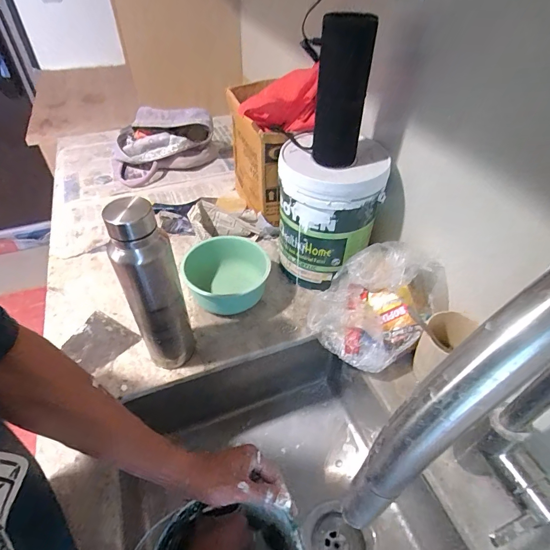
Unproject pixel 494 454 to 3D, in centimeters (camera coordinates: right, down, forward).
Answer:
(24.6, 20.1, 40.6)

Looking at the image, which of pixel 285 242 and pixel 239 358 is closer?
pixel 239 358

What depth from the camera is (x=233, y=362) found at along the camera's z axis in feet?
1.889

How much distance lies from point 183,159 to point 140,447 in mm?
715

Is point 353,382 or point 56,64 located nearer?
point 353,382

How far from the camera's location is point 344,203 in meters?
0.539

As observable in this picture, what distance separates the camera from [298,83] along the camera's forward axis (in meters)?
0.618

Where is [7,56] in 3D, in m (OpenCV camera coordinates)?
(-1.053, -0.861, 1.432)

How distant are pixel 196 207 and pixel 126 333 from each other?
0.278m

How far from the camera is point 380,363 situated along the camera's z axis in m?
0.530

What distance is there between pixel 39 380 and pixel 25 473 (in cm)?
8.3

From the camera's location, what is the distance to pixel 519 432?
38.9 cm

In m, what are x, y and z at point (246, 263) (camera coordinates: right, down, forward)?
(-0.054, -0.021, 0.674)

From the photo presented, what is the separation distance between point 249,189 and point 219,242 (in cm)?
15.6

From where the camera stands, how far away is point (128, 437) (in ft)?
1.329

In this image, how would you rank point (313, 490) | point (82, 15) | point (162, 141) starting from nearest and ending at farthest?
point (313, 490) < point (162, 141) < point (82, 15)

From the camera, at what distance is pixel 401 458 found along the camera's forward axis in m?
0.162

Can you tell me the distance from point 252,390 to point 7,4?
1674 millimetres

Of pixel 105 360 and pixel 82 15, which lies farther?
pixel 82 15

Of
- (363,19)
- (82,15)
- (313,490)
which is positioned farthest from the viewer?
(82,15)

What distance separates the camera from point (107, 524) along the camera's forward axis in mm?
417

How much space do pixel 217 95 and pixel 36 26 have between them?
911mm

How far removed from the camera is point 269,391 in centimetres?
73.8
